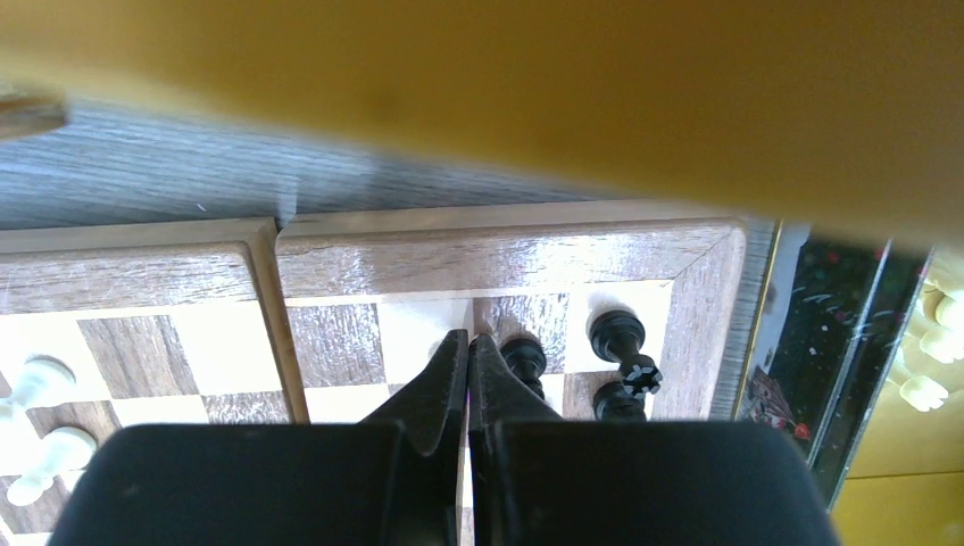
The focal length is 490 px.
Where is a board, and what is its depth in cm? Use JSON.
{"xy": [510, 272], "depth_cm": 15.0}
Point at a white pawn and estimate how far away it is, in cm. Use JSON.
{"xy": [68, 446], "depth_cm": 16.3}
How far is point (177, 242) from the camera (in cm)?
14.3
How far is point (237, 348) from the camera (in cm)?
15.4
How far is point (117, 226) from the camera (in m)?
0.16
